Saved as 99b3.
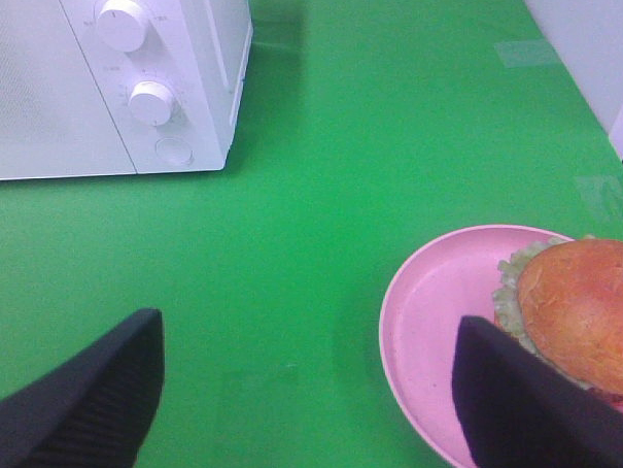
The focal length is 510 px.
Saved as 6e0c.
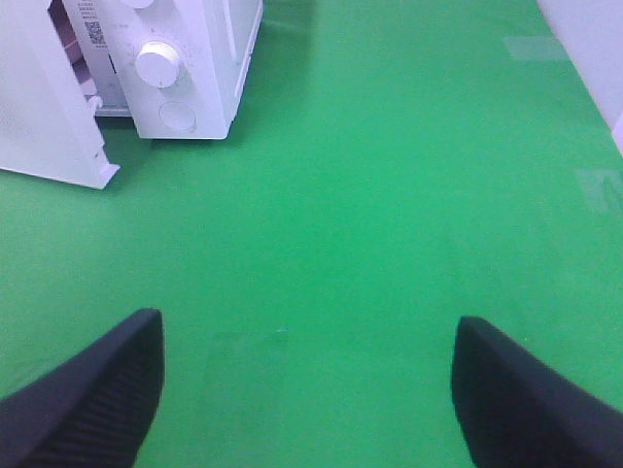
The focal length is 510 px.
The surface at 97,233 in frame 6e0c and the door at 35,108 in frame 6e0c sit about 11.5 cm from each other.
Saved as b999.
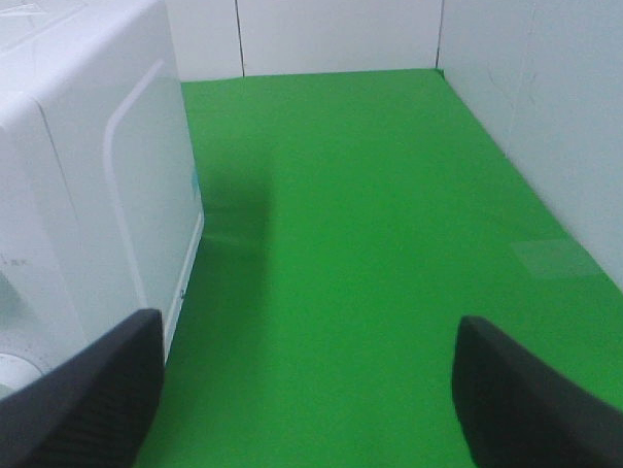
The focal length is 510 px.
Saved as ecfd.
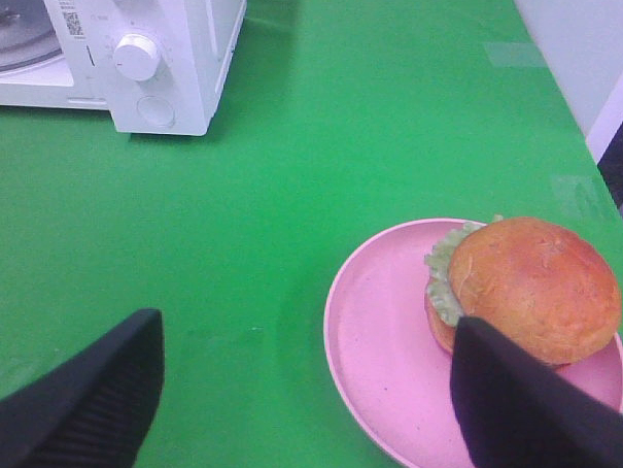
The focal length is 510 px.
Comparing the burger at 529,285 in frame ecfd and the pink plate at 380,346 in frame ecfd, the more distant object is the pink plate.
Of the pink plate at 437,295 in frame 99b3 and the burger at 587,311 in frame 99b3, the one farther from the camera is the pink plate.
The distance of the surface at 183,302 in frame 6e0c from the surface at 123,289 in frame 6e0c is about 5.4 cm.
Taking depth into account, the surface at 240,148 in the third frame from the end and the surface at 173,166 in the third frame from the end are 7.0 cm apart.
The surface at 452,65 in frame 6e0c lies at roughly 61.9 cm from the camera.
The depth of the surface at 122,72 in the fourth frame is 43.9 cm.
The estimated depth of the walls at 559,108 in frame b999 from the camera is 53.1 cm.
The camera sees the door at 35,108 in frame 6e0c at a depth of 42.3 cm.
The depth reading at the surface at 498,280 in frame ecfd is 32.1 cm.
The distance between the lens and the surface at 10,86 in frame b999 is 22.8 cm.
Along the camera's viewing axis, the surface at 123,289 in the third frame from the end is 42.7 cm out.
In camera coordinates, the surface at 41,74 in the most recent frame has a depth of 47.8 cm.
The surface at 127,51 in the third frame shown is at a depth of 32.8 cm.
